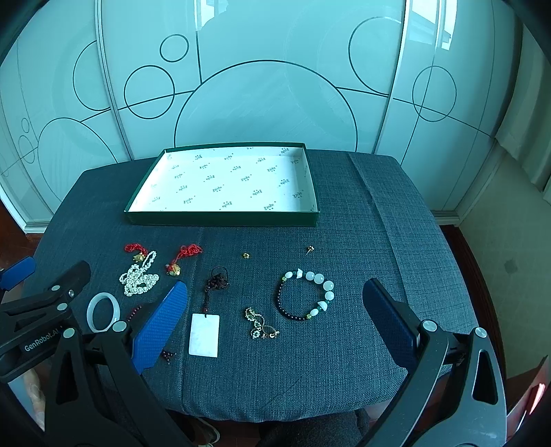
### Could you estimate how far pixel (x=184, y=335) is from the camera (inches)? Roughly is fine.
9 inches.

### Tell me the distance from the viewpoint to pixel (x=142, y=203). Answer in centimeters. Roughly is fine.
36 centimeters.

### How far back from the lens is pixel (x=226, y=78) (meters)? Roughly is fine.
0.39 meters.

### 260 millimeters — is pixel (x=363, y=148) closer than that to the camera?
No.

